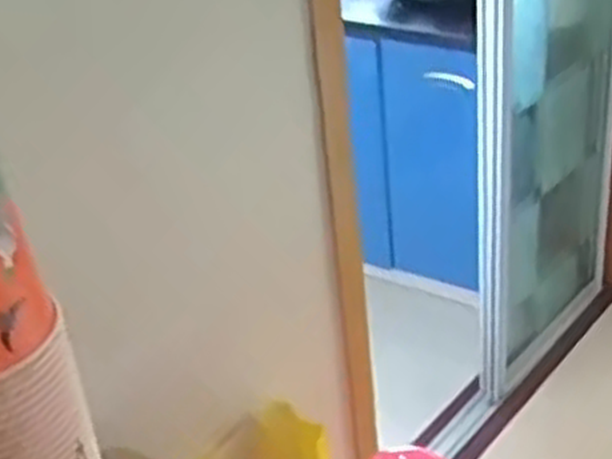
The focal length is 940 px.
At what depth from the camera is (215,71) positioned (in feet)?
4.20

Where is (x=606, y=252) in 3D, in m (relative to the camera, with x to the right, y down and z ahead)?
(0.877, 0.063, 2.687)

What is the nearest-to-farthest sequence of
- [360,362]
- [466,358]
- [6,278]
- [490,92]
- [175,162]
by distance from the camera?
[6,278] → [175,162] → [360,362] → [490,92] → [466,358]

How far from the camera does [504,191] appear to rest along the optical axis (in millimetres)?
2132

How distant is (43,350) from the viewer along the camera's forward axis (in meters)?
0.73

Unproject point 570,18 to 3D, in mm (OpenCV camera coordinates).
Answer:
(609, -486, 2180)

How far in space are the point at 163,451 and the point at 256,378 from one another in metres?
0.18

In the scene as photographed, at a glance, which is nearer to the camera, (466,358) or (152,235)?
(152,235)

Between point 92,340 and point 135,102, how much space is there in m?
0.31

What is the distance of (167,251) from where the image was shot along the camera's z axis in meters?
1.33

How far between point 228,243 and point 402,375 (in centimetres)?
126.9

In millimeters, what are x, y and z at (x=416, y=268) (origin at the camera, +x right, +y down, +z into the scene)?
(322, 114, 2734)

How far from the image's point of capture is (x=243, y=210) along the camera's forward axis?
4.524ft

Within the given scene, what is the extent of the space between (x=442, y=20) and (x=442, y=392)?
0.99 metres

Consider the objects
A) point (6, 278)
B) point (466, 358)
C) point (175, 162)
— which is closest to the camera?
point (6, 278)

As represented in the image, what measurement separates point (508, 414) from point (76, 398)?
1690mm

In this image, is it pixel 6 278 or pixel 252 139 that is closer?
pixel 6 278

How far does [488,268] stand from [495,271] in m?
0.02

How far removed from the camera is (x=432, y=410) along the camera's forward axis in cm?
248.8

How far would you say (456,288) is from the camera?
8.575ft

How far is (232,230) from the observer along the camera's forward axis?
1.38 m

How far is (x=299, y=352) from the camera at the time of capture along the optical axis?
1.46 meters
